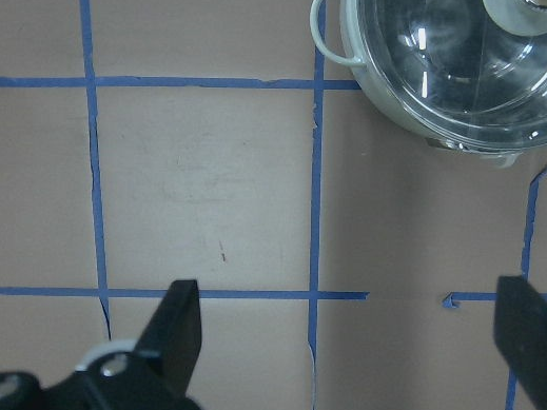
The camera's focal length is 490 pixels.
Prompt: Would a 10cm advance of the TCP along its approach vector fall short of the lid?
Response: yes

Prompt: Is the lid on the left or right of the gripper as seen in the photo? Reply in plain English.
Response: Right, no doubt.

